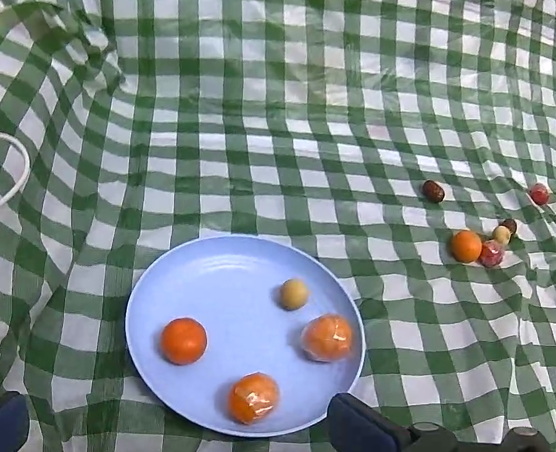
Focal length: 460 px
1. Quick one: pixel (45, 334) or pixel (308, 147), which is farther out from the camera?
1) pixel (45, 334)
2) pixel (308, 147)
2) pixel (308, 147)
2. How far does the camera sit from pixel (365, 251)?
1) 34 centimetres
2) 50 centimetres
2) 50 centimetres
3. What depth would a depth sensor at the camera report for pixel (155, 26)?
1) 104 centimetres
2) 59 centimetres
2) 59 centimetres
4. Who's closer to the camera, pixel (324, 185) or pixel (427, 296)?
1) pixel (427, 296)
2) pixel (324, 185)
1) pixel (427, 296)
